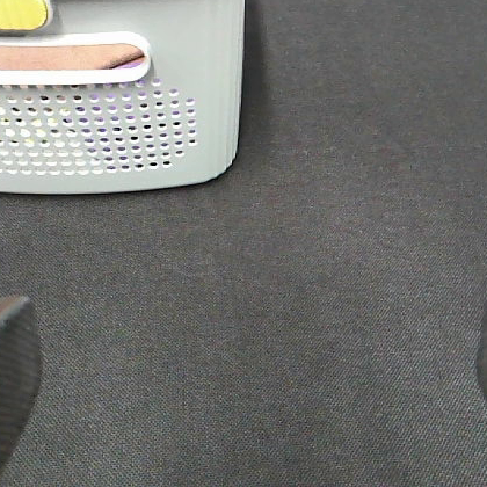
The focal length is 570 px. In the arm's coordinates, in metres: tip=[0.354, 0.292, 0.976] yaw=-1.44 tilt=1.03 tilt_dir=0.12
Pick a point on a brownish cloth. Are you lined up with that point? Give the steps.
Brownish cloth: at (46, 52)
Spot straight below the gripper: below the picture
Offset right in the picture ~ -0.122 m
Offset up in the picture ~ 0.223 m
Picture right, in the arm's axes = (cos(yaw), sin(yaw)) = (cos(-1.44), sin(-1.44)) = (0.130, -0.991)
Picture up, in the arm's axes = (-sin(yaw), cos(yaw)) = (0.991, 0.130)
Move = offset right * picture right + offset up * picture up = -0.122 * (0.130, -0.991) + 0.223 * (0.991, 0.130) = (0.205, 0.150) m
Goal = tip + move = (0.354, 0.292) + (0.205, 0.150) = (0.559, 0.442) m
Distance to move = sqrt(0.205**2 + 0.150**2) = 0.254 m
Lined up (within 0.02 m)? 0.254 >= 0.02, so no
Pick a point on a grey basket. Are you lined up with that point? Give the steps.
Grey basket: at (88, 104)
Spot straight below the gripper: below the picture
Offset right in the picture ~ -0.100 m
Offset up in the picture ~ 0.209 m
Picture right, in the arm's axes = (cos(yaw), sin(yaw)) = (cos(-1.44), sin(-1.44)) = (0.130, -0.991)
Picture up, in the arm's axes = (-sin(yaw), cos(yaw)) = (0.991, 0.130)
Move = offset right * picture right + offset up * picture up = -0.100 * (0.130, -0.991) + 0.209 * (0.991, 0.130) = (0.194, 0.126) m
Goal = tip + move = (0.354, 0.292) + (0.194, 0.126) = (0.548, 0.418) m
Distance to move = sqrt(0.194**2 + 0.126**2) = 0.231 m
Lined up (within 0.02 m)? 0.231 >= 0.02, so no
